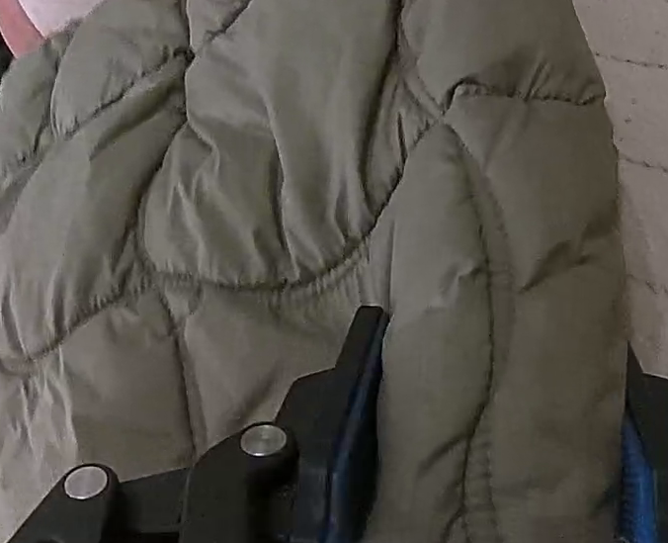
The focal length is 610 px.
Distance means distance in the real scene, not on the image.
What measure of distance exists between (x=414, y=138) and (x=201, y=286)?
68 mm

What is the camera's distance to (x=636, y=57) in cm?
18.3

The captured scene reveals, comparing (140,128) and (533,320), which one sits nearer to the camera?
(533,320)

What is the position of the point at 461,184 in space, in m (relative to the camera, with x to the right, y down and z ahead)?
(0.024, -0.016, 0.110)

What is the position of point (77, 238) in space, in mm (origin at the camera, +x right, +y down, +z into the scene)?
(-83, -7, 183)

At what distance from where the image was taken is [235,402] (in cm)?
13.8

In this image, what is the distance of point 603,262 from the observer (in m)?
0.10

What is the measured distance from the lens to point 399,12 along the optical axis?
5.20 inches

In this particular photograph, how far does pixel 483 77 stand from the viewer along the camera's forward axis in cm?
11.3

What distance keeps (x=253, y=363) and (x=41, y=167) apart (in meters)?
0.14

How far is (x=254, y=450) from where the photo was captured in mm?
88

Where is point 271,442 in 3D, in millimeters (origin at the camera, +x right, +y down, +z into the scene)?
(-10, 26, 89)

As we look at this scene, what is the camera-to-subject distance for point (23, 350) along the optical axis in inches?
7.27

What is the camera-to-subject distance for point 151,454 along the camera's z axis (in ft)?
0.47

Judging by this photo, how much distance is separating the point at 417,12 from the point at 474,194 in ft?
0.16

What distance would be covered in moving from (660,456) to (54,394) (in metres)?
0.16

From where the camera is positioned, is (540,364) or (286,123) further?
(286,123)

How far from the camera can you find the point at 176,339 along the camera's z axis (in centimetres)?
15.3

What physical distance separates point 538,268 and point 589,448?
0.03 metres

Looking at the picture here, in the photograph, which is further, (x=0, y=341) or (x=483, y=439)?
(x=0, y=341)

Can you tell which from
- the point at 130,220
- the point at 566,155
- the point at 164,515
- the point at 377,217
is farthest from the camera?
the point at 130,220

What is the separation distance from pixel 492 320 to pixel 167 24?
0.560 feet

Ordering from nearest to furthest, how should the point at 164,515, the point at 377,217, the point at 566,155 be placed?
1. the point at 164,515
2. the point at 566,155
3. the point at 377,217
